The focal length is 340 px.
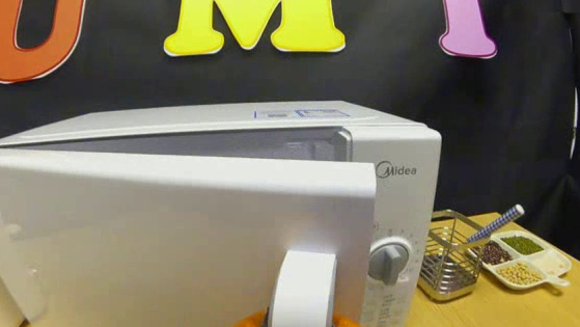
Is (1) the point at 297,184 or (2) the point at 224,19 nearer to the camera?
(1) the point at 297,184

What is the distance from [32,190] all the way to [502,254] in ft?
1.800

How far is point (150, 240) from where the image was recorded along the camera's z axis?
0.138 meters

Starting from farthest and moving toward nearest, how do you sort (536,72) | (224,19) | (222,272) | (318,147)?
(536,72) > (224,19) > (318,147) > (222,272)

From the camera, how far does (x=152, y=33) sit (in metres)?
0.539

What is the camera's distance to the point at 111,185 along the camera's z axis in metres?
0.132

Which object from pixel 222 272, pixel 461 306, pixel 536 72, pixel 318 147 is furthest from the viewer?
pixel 536 72

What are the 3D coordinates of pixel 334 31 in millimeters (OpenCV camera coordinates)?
(85, -296, 603)

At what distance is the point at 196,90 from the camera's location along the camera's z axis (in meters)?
0.579

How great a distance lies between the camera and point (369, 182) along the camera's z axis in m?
0.125

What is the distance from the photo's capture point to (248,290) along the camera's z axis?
0.455 ft

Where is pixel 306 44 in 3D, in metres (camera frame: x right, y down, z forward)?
(0.030, -0.260, 0.599)

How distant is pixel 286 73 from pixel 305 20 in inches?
5.06

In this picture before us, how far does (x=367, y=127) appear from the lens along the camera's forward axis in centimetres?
22.3

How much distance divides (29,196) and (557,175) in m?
1.046

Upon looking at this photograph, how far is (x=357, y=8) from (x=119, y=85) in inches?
19.35

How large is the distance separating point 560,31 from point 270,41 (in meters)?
0.790

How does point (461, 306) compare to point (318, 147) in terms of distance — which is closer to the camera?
point (318, 147)

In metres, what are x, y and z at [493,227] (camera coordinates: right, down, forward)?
(0.232, 0.082, 0.322)

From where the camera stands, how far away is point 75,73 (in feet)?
1.671

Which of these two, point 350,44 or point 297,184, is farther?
point 350,44

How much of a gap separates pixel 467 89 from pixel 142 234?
714 mm

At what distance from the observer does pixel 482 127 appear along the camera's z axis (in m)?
0.656
